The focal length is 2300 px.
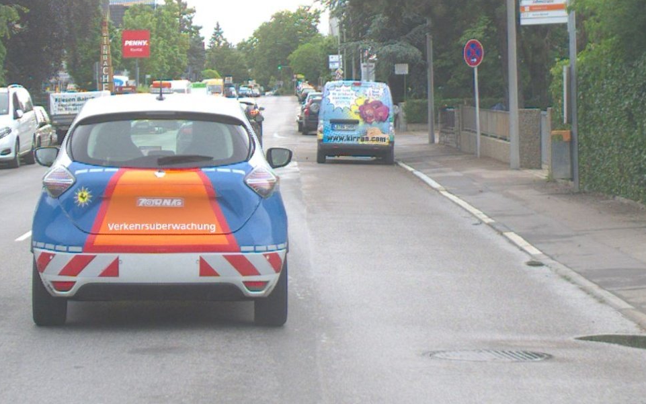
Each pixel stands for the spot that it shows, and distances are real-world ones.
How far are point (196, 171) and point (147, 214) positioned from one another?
408 millimetres

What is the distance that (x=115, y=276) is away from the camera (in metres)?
14.3

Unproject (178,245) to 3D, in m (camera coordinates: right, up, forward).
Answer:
(-0.90, -0.27, 14.34)

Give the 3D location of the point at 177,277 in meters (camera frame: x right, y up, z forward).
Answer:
(-0.90, -0.46, 14.34)

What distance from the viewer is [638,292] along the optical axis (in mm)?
18105

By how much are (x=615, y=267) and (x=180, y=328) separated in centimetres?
635

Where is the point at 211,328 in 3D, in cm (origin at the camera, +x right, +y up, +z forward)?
(-72, -81, 1494)

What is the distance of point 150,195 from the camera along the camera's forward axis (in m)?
14.3

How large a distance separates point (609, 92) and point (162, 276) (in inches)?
785

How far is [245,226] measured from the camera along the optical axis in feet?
47.2

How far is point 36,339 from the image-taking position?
566 inches

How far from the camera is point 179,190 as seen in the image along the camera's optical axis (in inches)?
565

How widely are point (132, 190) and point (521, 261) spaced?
785 centimetres

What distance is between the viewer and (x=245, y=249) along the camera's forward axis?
1434 centimetres

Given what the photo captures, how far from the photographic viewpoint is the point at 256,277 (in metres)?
14.4

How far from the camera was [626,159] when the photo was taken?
3204cm
